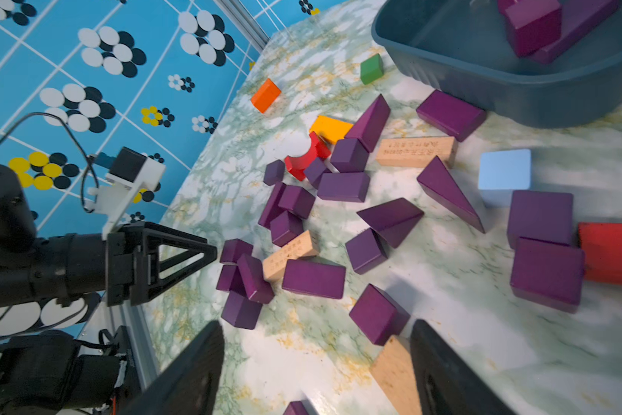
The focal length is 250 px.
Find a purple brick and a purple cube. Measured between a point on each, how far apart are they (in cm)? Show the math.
Purple brick: pixel (380, 318), depth ≈ 18.5 cm
Purple cube: pixel (547, 274), depth ≈ 14.4 cm
Gap across the image ≈ 9.3 cm
Depth gap = 18.5 - 14.4 = 4.1 cm
Distance = √(gap across the image² + depth gap²) = √(9.3² + 4.1²) = 10.2 cm
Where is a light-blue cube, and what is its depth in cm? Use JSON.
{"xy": [504, 175], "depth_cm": 17.8}
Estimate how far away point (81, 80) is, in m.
0.54
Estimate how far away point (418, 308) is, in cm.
20.0
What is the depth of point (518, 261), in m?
0.15
